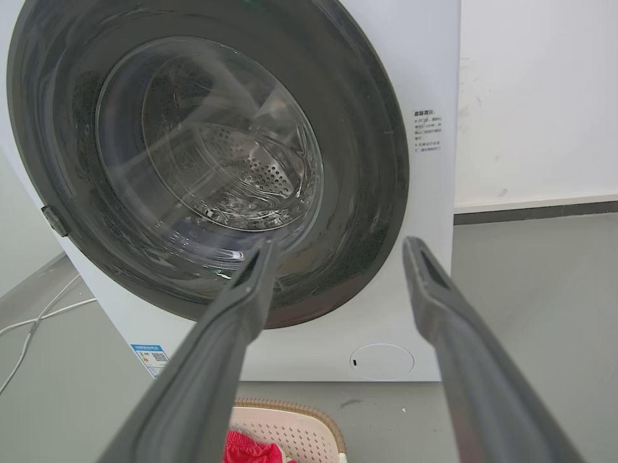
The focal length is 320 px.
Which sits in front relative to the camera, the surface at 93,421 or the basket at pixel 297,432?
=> basket at pixel 297,432
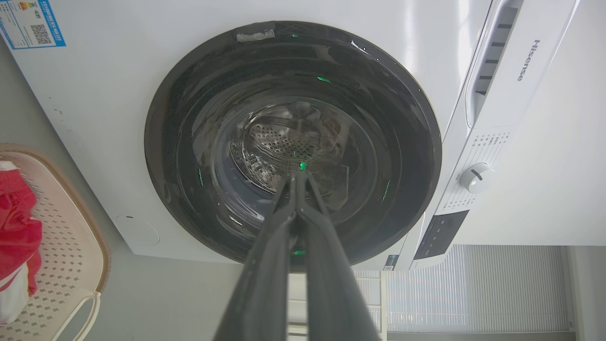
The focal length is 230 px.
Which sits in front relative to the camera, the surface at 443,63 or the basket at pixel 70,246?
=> surface at 443,63
